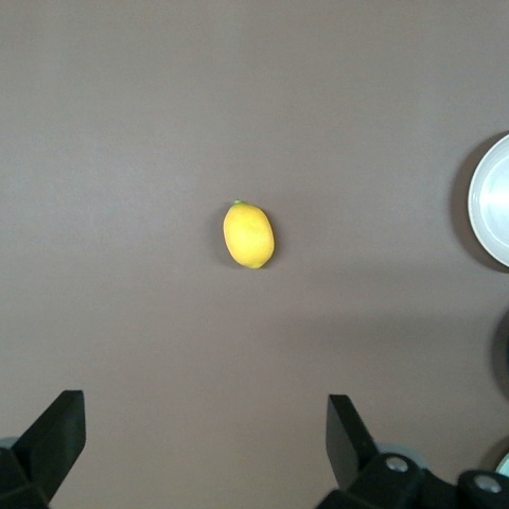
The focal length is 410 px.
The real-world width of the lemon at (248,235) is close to 5.9 centimetres.
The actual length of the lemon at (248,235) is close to 9.1 centimetres.
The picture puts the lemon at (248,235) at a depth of 51.7 centimetres.
